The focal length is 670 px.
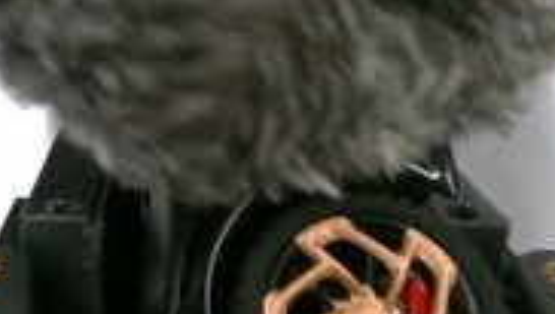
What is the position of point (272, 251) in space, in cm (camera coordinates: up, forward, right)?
(-0.9, 6.7, -0.1)

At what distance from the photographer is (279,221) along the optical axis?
0.069 meters

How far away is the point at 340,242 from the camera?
7.0cm

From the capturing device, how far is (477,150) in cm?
15.5

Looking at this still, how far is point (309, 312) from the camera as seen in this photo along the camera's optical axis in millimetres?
67

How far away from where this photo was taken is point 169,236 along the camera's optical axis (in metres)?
0.078

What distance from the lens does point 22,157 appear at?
0.139 metres

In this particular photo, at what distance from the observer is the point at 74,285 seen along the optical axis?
71 mm

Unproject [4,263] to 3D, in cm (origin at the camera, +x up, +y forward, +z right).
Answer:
(-1.1, 6.5, -2.8)

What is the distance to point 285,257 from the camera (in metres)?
0.067

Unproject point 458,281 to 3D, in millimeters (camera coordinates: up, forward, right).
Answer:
(-12, 68, 17)

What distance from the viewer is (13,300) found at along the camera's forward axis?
0.060 m

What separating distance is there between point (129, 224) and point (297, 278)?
0.029 m
